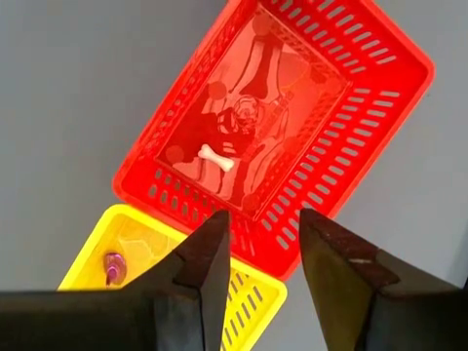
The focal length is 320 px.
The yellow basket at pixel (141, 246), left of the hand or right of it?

Left

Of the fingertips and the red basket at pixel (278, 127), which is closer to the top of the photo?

The red basket at pixel (278, 127)

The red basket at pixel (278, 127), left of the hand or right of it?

Right

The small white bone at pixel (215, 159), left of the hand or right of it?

Left

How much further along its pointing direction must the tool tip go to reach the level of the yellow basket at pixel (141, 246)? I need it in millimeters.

92 mm

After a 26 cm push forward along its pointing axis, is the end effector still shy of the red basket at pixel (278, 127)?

No

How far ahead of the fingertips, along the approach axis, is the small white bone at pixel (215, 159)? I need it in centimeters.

10.6 cm

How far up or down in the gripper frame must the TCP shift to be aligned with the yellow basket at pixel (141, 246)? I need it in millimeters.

Down: 68 mm

